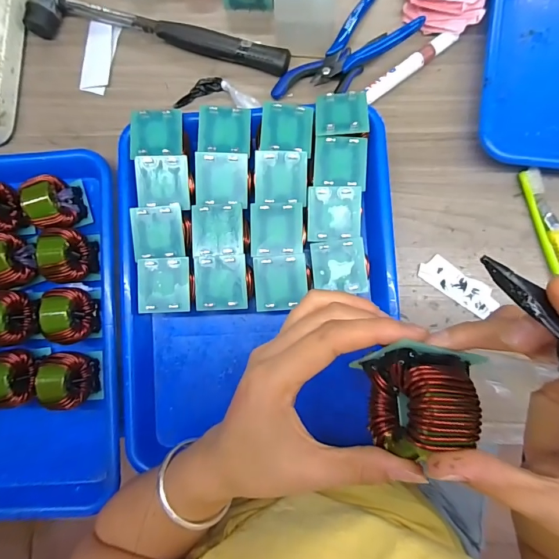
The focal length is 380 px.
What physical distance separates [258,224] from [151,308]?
0.12m

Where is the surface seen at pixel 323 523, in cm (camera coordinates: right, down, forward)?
(3.1, 17.2, 26.5)

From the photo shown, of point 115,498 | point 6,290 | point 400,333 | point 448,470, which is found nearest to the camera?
point 448,470

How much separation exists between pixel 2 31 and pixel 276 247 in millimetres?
348

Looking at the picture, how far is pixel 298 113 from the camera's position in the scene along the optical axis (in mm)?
331

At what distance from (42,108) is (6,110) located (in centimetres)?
3.3

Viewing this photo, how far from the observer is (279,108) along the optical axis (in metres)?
0.33

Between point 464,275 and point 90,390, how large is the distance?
1.205ft

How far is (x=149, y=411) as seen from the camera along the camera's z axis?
0.35m

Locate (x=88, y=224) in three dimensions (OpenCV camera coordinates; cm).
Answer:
(-18.8, -5.5, 37.0)

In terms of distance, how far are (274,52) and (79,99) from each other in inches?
8.29

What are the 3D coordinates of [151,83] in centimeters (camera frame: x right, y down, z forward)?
(-13.3, -20.3, 38.9)

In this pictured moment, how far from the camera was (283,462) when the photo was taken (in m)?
0.17

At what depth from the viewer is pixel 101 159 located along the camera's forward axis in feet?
1.17

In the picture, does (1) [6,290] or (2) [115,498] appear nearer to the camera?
(2) [115,498]

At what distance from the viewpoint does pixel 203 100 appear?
38.1 cm

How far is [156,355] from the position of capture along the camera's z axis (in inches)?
14.28

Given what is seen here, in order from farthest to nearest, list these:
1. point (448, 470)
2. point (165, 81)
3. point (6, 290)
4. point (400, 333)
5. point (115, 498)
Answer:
1. point (165, 81)
2. point (6, 290)
3. point (115, 498)
4. point (400, 333)
5. point (448, 470)

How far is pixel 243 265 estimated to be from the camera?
0.32 metres

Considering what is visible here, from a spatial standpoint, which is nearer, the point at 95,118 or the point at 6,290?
the point at 6,290

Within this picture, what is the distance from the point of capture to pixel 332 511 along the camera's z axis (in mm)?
280

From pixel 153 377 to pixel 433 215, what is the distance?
312mm

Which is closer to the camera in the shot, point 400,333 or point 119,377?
point 400,333
